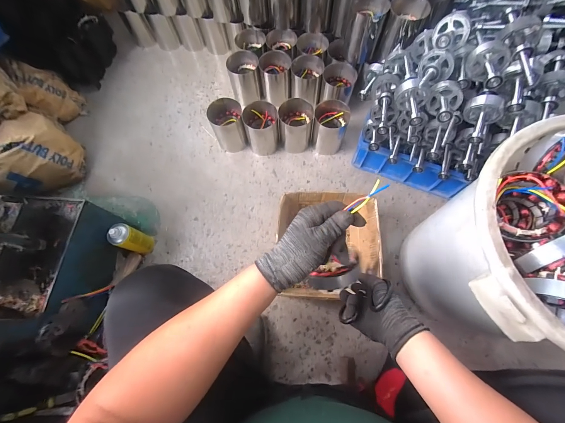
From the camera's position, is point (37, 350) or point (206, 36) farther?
point (206, 36)

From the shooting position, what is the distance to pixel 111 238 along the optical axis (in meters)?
0.70

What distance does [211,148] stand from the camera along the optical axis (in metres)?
1.00

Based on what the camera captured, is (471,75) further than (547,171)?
Yes

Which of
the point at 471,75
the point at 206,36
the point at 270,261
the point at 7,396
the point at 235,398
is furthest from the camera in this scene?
the point at 206,36

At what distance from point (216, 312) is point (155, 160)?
0.84m

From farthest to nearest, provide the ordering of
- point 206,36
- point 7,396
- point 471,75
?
point 206,36, point 7,396, point 471,75

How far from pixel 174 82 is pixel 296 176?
0.69 m

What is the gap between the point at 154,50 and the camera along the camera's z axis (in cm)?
118.8

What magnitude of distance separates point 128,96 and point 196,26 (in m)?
0.41

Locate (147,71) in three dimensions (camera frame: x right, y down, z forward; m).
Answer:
(-0.608, -0.629, 1.141)

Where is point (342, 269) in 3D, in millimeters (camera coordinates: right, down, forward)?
(103, 100, 436)

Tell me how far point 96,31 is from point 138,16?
182mm

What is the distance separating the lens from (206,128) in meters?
1.02

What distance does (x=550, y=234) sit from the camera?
0.39 meters

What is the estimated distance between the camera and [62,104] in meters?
1.00

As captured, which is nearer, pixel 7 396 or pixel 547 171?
pixel 547 171

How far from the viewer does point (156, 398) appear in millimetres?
271

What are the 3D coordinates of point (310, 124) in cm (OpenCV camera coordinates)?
(9.5, -30.1, 87.7)

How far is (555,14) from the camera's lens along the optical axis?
2.442 ft

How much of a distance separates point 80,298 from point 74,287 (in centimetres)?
3.2

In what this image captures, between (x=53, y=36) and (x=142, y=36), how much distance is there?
1.184ft

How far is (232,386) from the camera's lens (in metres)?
0.40
